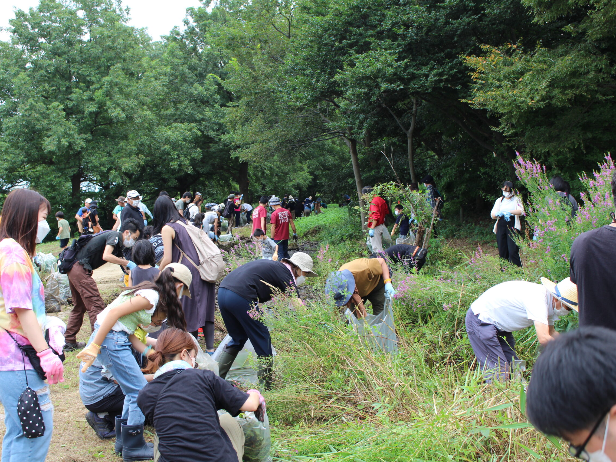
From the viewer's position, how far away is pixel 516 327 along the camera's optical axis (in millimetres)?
3228

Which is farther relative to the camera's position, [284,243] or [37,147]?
[37,147]

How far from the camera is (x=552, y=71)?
7794mm

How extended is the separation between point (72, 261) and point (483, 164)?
467 inches

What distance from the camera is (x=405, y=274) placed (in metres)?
6.02

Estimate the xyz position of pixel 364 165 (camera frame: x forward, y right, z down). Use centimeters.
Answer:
(1835, 228, -265)

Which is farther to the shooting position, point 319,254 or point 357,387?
point 319,254

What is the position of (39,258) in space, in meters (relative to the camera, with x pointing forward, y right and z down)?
(7.48, -4.45, 0.46)

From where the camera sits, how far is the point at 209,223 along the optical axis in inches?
474

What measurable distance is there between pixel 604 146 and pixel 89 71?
2172 centimetres

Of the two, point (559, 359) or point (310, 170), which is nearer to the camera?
point (559, 359)

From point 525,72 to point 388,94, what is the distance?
3.51 m

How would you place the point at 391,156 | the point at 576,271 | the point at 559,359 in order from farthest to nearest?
the point at 391,156 > the point at 576,271 > the point at 559,359

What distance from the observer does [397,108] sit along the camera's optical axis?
48.3 feet

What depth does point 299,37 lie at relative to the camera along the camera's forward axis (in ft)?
44.7

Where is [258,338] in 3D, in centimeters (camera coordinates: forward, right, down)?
(391, -42, 93)

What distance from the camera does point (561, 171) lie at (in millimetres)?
10331

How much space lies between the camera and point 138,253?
4256mm

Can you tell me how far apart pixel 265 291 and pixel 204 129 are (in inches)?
950

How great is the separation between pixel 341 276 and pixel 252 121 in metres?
14.6

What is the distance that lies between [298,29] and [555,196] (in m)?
11.8

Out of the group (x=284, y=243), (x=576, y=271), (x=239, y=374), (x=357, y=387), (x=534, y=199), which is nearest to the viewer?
(x=576, y=271)

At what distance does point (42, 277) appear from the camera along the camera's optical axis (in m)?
7.33
